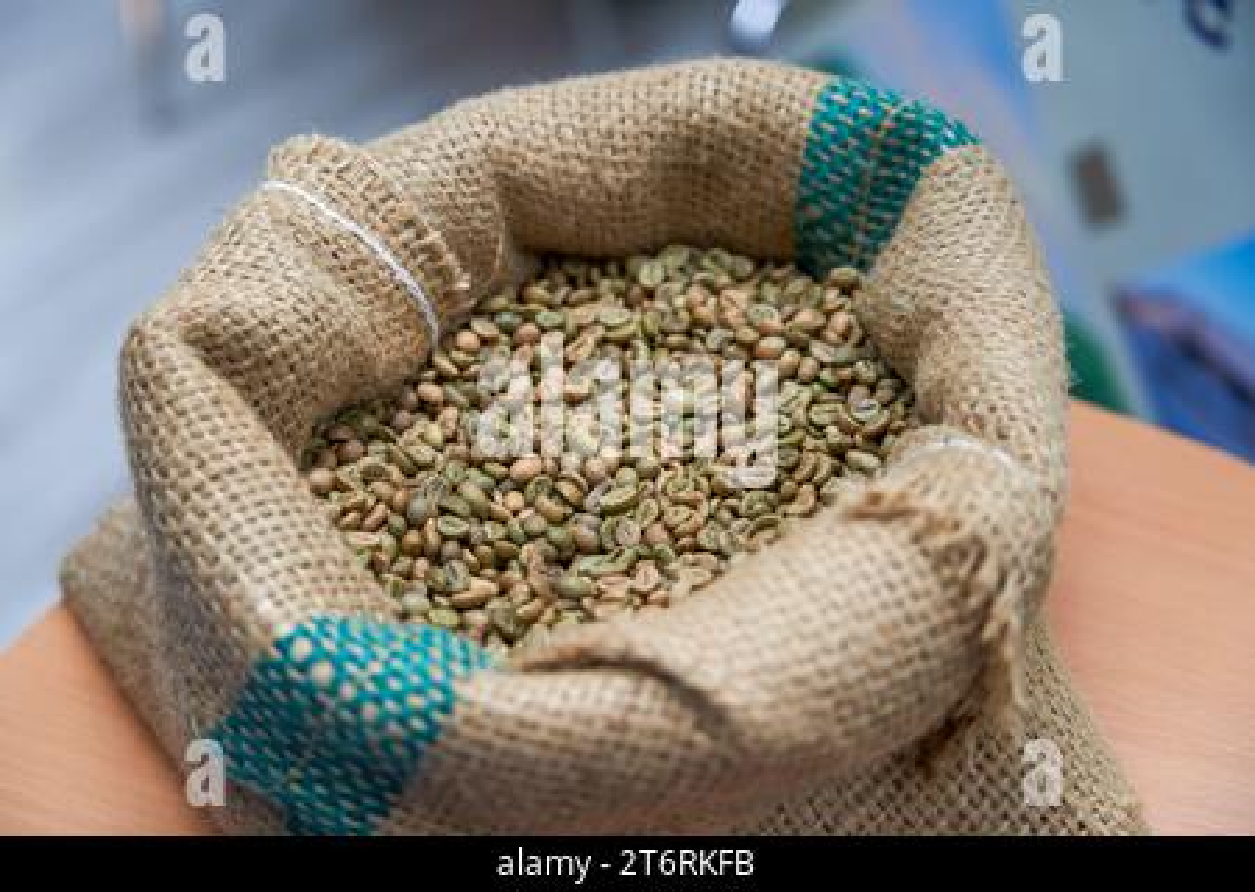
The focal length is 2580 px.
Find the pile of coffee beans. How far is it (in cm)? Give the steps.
Location: (595, 480)
Edges: (344, 536), (868, 347)
Apparent size = √((868 − 344)² + (536 − 347)²) = 557 px
True size ≈ 15.2 cm
Distance from the camera = focal length × true size / apparent size = 2580 × 15.2 / 557 = 70.4 cm
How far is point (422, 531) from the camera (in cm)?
69.0
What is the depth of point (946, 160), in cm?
70.4
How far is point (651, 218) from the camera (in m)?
0.75
